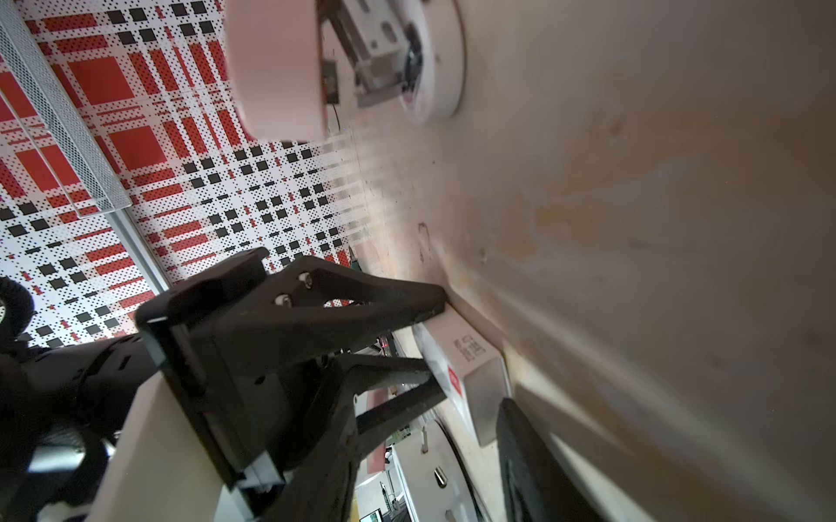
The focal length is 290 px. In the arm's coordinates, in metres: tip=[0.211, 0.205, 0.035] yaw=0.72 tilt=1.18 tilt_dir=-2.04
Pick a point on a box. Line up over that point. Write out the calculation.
Box: at (466, 363)
Going straight down, the gripper lands at: (460, 401)
Error right in the image ~ -0.005 m (measured in the arm's xy plane; from this camera angle, the point appears right of the landing spot)
Error up in the image ~ 0.012 m
Image right, in the arm's axes = (cos(yaw), sin(yaw)) = (cos(0.72), sin(0.72)) = (0.752, 0.659)
Image up, in the arm's axes = (-sin(yaw), cos(yaw)) = (-0.659, 0.752)
Move = error right * image right + error up * image up = -0.005 * (0.752, 0.659) + 0.012 * (-0.659, 0.752) = (-0.012, 0.006) m
Goal = tip + move = (0.211, 0.205) + (-0.012, 0.006) = (0.199, 0.211) m
Distance to move = sqrt((-0.012)**2 + 0.006**2) = 0.013 m
Lined up before the move (within 0.02 m)? 0.013 < 0.02, so yes
